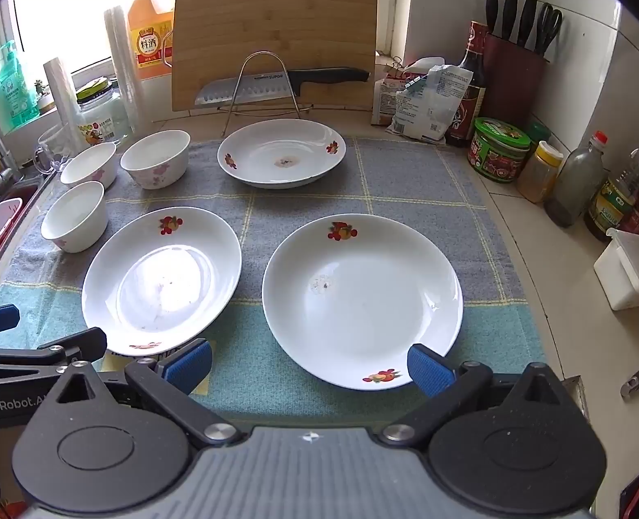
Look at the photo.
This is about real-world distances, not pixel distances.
Distance (the point at (414, 70), the point at (399, 39)) = 9.8cm
measured distance the point at (217, 80) to the point at (366, 114) = 28.5cm
the point at (222, 60) camera depth = 39.5cm
